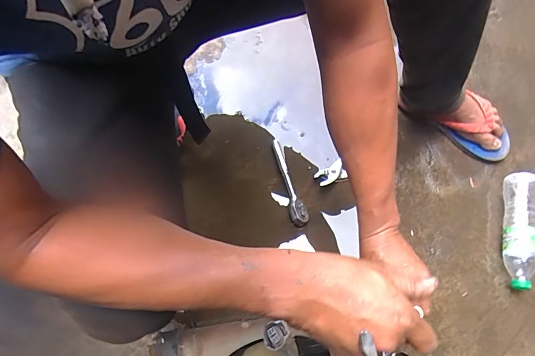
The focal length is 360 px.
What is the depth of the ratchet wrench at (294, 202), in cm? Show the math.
Edges: (273, 138), (302, 226)
True span across the line of sight ≈ 19.0 cm
Span in pixels = sqrt((302 - 273)^2 + (226 - 138)^2) = 93 px
Depth = focal length * true span / span in pixels = 360 * 19.0 / 93 = 73.5 cm
